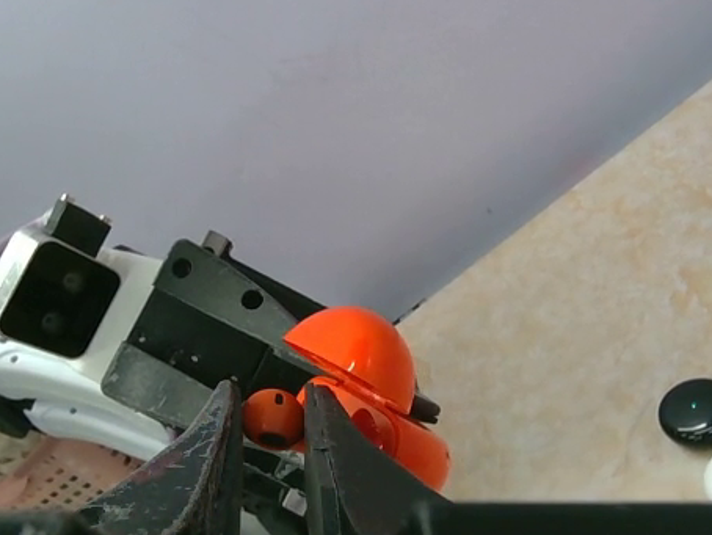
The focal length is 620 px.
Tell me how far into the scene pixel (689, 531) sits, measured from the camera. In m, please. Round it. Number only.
0.03

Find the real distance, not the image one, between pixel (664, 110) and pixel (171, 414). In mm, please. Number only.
696

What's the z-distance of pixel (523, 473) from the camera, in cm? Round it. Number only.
48

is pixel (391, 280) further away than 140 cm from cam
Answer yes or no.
no

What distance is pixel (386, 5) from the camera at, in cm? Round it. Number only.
63

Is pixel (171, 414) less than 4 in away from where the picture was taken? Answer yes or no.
no

